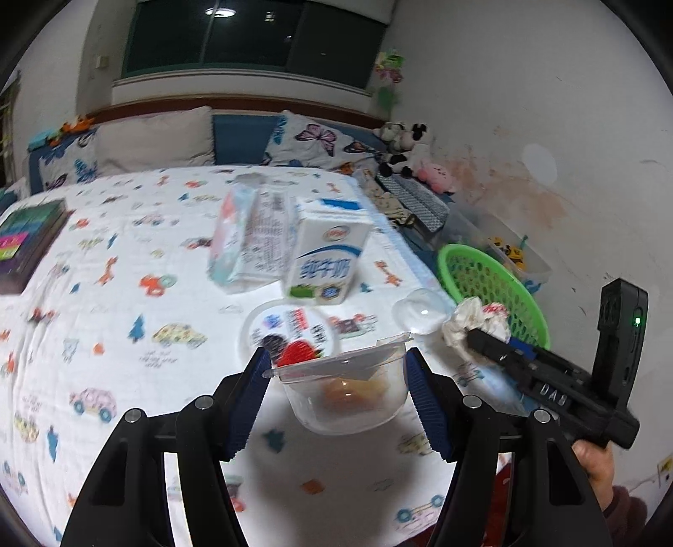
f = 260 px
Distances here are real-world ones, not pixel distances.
point (x=241, y=438) to point (x=292, y=111) straight line: 1.681 m
point (x=325, y=330) depth from viewpoint: 0.234 m
point (x=195, y=91) distance from viewpoint: 1.239 m
farther one between point (x=349, y=154) and point (x=304, y=485): point (x=349, y=154)
point (x=459, y=129) depth estimate: 1.078 m
viewer distance to point (x=292, y=111): 1.307 m
point (x=241, y=438) camera distance: 0.071 m
